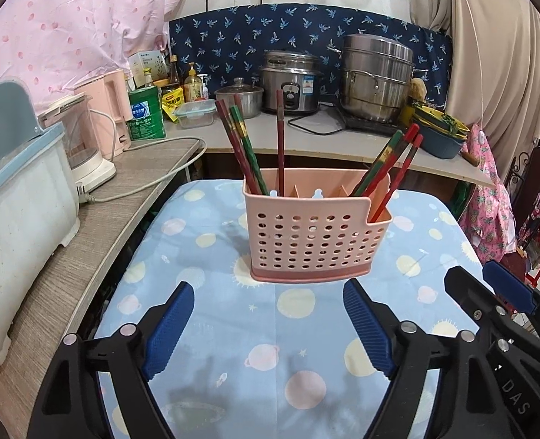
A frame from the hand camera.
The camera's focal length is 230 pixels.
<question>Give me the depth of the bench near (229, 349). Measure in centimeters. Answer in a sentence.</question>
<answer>The distance from the camera to the bench near (229, 349) comes out to 24.2 cm.</answer>
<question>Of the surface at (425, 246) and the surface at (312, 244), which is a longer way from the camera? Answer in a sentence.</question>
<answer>Comparing the surface at (425, 246) with the surface at (312, 244), the object at greater depth is the surface at (425, 246).</answer>
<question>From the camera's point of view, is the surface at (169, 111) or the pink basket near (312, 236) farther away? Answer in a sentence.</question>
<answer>Looking at the pink basket near (312, 236) and the surface at (169, 111), the one further back is the surface at (169, 111).</answer>
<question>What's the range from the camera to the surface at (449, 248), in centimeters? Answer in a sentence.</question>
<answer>The surface at (449, 248) appears at a camera distance of 35.4 cm.</answer>
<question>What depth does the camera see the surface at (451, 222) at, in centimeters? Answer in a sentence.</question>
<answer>The surface at (451, 222) has a depth from the camera of 41.5 cm.</answer>
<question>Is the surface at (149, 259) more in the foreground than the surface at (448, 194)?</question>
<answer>Yes.</answer>
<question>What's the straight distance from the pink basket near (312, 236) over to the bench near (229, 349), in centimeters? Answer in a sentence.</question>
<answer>A straight line from the pink basket near (312, 236) to the bench near (229, 349) would be 17.2 cm long.</answer>
